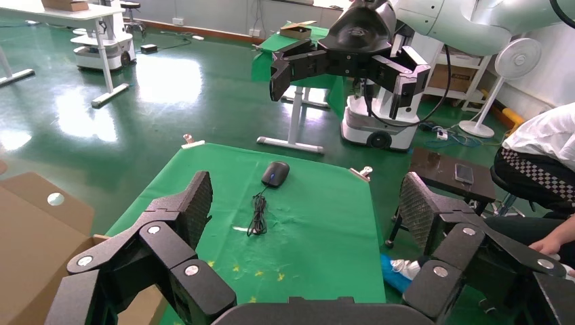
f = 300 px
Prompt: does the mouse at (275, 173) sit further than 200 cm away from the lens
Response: nope

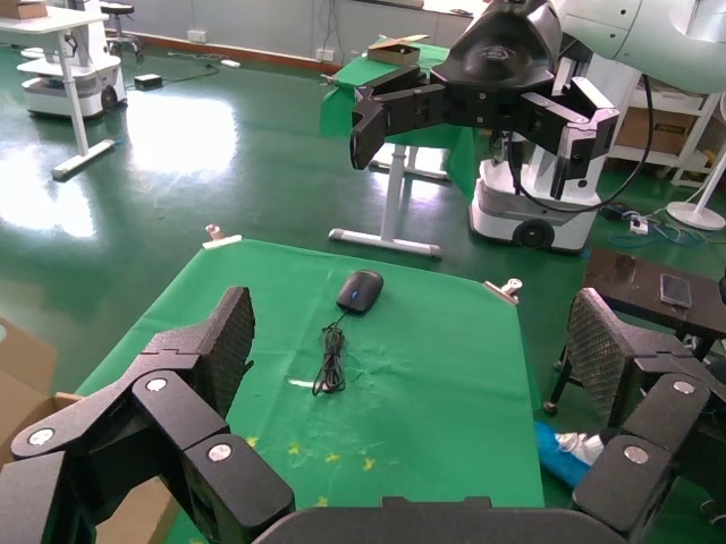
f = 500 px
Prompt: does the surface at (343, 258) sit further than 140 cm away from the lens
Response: nope

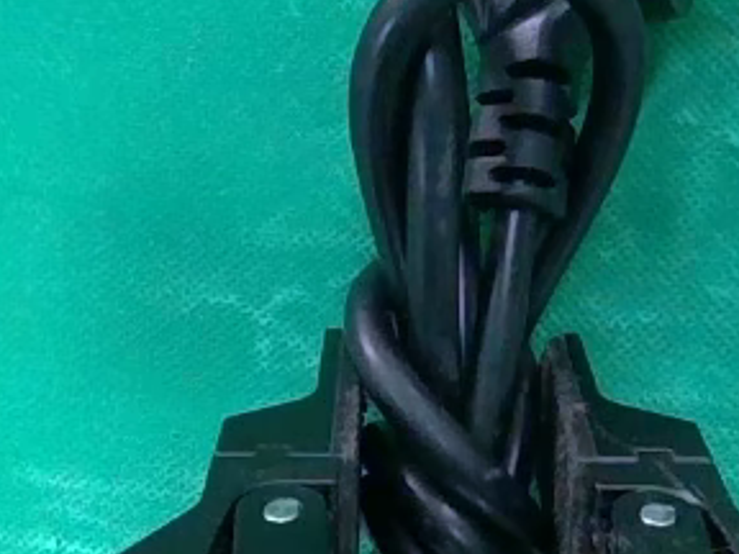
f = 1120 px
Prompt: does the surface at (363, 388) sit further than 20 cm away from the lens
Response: nope

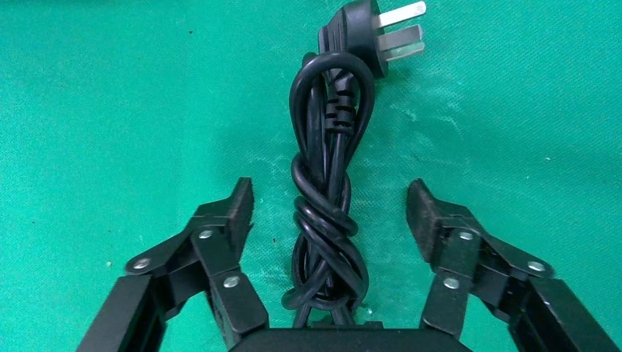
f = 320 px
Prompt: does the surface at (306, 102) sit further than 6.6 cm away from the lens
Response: yep

